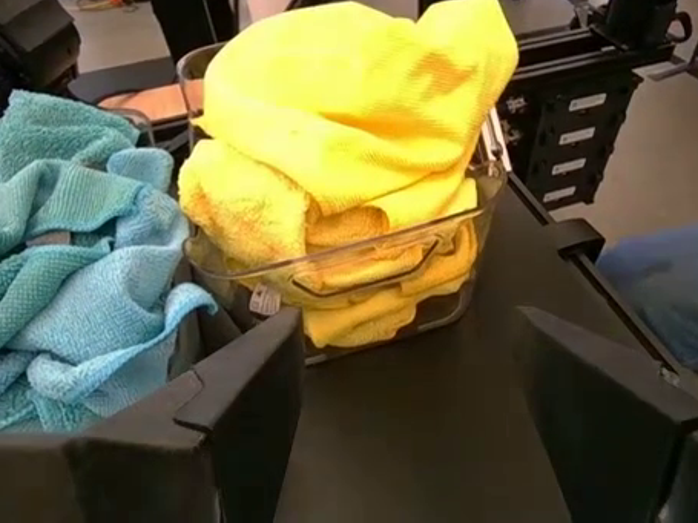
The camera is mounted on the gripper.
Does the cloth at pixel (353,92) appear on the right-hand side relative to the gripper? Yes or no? No.
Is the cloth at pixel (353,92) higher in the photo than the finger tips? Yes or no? Yes.
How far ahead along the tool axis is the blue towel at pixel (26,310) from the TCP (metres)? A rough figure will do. 0.08
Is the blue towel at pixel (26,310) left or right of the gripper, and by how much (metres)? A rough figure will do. left by 0.15
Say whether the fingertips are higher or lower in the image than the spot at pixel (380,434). Higher.
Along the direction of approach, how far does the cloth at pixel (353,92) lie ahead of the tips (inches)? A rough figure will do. 7
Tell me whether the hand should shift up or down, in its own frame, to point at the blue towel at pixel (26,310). down
